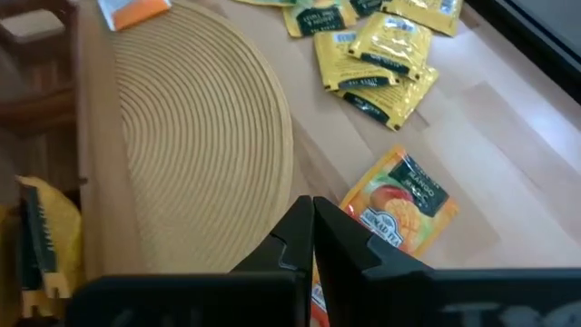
**how far away is point [274, 236] from the orange mango-printed sachet at pixel [405, 200]
Answer in inches. Leave out the unit.**
6.4

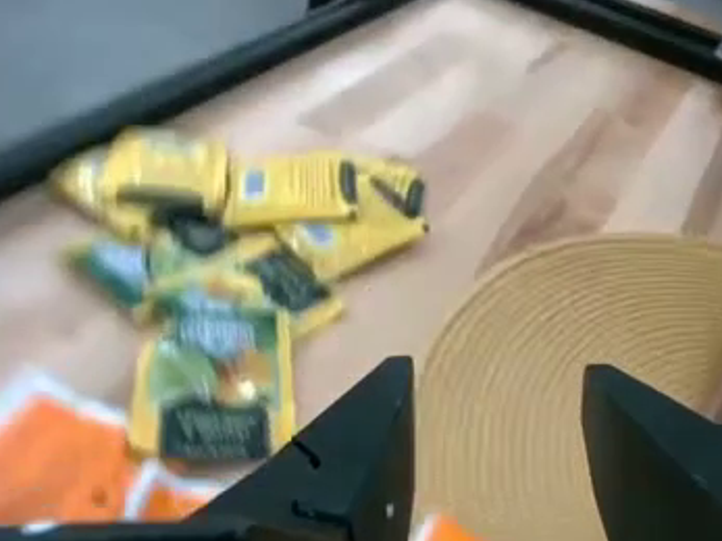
**how far away is point [473, 217] from point [306, 500]
Answer in inches. Leave out the unit.**
14.2

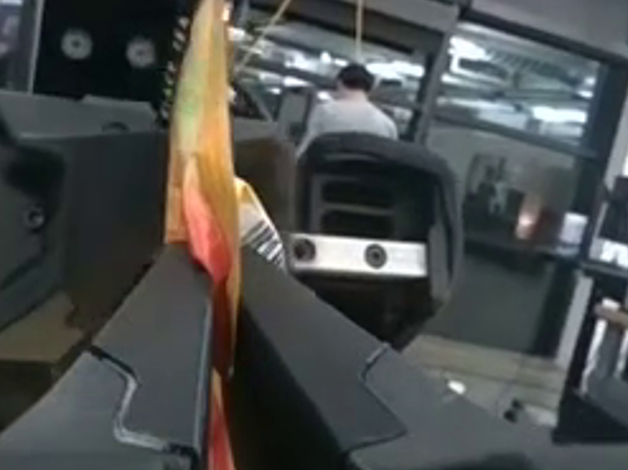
**how far away is point [552, 334] from the orange sachet at pixel [207, 179]
Answer in inches. Leave out the unit.**
211.5

